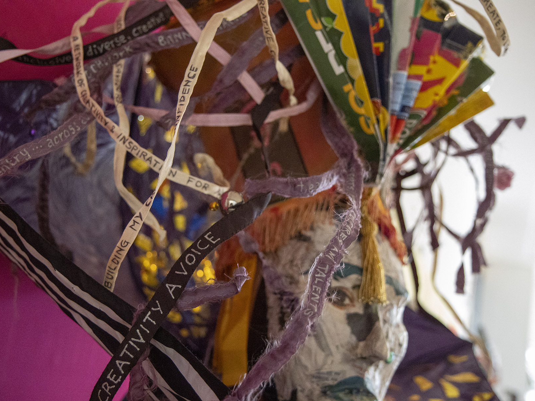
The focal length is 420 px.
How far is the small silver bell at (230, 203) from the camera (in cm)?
44.9
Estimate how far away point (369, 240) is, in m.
0.464
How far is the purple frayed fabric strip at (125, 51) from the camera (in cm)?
45.5
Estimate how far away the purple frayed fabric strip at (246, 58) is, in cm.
45.8
